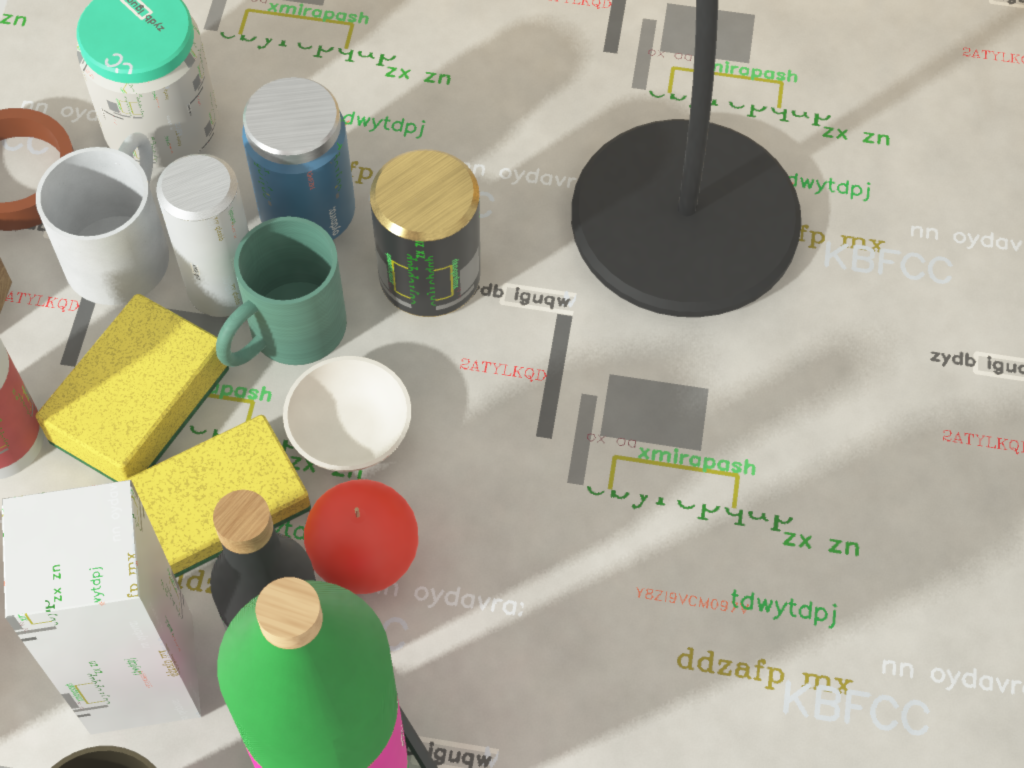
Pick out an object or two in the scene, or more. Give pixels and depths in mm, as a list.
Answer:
- jar (299,154): 1159 mm
- mug (99,207): 1255 mm

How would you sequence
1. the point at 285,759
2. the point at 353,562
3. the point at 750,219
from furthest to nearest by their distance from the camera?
the point at 750,219
the point at 353,562
the point at 285,759

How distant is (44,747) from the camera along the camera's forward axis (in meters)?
1.09

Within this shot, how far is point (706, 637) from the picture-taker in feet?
3.69

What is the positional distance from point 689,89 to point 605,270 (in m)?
0.19

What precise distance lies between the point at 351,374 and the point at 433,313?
77 mm

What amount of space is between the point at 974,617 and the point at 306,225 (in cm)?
51.9

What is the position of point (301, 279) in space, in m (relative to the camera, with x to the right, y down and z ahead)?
(-0.152, -0.076, 1.241)

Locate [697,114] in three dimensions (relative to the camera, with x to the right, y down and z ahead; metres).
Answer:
(0.125, -0.181, 1.155)

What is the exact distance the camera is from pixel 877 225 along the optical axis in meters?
1.28

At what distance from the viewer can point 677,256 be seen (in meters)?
1.24

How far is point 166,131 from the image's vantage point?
1.25m

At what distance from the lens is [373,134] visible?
4.301 ft

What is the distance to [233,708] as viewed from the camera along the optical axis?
0.86 metres

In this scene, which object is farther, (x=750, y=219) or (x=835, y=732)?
(x=750, y=219)

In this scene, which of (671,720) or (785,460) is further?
(785,460)

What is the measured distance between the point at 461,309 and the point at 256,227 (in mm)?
163

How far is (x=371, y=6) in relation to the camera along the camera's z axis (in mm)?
1369
